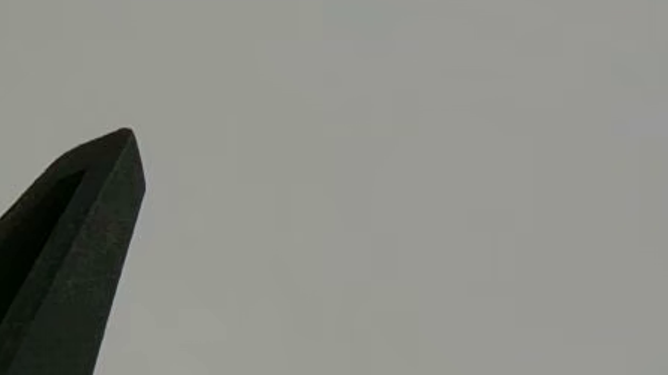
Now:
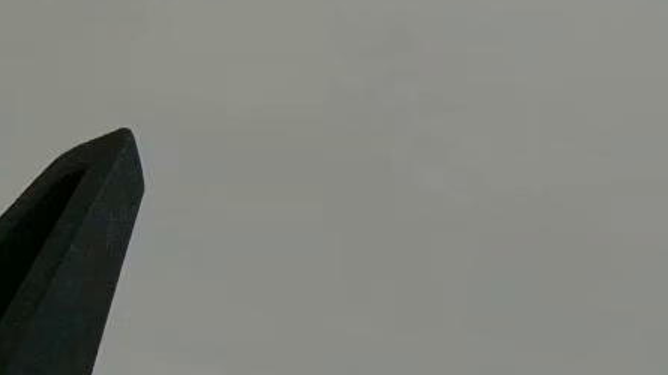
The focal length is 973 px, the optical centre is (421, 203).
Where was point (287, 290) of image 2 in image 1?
out of view
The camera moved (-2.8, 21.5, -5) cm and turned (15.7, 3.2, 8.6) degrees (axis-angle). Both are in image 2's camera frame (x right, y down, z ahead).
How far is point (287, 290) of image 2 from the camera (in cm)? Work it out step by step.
In image 1: out of view, so can't triangulate
Estimated depth ~ 29.7 cm
